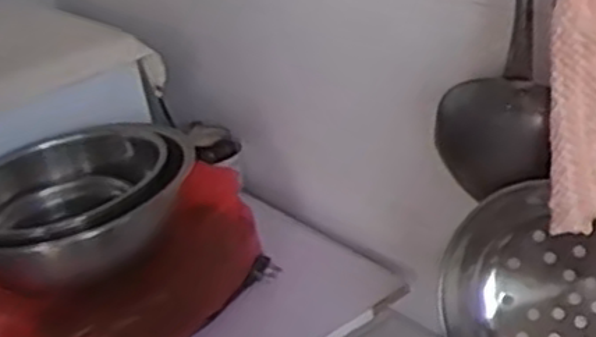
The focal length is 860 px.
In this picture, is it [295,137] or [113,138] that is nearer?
[113,138]

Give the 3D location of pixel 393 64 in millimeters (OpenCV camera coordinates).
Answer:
(145, -158, 1307)

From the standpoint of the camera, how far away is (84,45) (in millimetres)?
1272

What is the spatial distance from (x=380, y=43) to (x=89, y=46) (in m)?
0.426

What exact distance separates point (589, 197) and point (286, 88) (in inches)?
28.54

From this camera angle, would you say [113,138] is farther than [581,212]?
Yes

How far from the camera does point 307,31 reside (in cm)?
131.2

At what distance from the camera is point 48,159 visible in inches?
46.03

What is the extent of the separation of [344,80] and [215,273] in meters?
0.407

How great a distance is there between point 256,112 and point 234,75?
0.068 m

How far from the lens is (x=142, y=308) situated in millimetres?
1019

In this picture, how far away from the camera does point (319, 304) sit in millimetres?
1192

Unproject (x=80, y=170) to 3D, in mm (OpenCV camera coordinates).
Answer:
(-294, 3, 1194)

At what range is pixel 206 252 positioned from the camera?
43.27 inches

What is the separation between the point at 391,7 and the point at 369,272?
383 mm

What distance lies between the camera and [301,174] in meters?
1.392

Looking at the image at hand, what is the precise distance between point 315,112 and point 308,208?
0.157m

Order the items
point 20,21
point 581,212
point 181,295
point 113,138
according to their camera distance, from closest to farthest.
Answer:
point 581,212
point 181,295
point 113,138
point 20,21

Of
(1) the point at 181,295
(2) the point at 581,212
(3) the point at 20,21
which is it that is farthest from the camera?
(3) the point at 20,21

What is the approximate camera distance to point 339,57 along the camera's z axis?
1330mm

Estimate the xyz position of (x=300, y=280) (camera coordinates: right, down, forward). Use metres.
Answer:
(0.003, 0.154, 1.190)

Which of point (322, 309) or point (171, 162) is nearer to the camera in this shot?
point (171, 162)

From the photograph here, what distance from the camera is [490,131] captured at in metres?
0.801
